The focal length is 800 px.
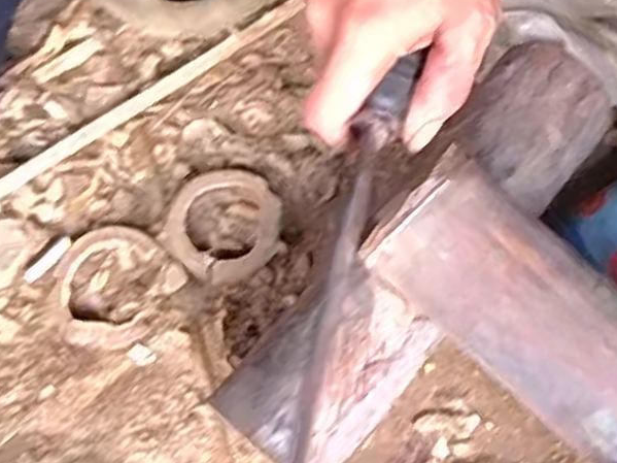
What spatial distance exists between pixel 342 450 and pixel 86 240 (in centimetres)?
19.8

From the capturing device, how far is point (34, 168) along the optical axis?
48.9 cm

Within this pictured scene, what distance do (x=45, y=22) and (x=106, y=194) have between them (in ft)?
0.437

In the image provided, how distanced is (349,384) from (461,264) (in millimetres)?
86

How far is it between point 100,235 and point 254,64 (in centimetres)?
14.4

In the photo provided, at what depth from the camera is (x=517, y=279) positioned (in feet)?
1.126

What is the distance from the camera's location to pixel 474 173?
358mm

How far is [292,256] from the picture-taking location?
1.546 feet

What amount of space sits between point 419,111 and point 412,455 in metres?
0.194

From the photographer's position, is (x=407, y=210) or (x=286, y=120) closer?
(x=407, y=210)

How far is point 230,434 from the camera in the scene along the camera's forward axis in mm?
436

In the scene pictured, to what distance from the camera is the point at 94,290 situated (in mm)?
475

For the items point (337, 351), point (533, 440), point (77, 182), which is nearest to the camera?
point (337, 351)

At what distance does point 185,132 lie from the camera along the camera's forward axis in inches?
19.78

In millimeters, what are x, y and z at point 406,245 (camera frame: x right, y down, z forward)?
(43, 6, 354)

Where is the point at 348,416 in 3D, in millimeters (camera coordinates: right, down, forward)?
(20, 90, 391)

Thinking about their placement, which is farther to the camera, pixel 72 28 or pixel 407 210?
pixel 72 28

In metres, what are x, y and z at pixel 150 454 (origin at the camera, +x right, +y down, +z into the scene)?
(-0.084, 0.119, 0.436)

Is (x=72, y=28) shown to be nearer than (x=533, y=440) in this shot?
No

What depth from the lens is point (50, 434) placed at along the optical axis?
0.451m

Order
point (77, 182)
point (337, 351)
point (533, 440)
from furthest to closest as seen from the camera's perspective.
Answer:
point (77, 182)
point (533, 440)
point (337, 351)

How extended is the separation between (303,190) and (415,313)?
0.121 m

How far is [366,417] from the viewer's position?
1.310 ft
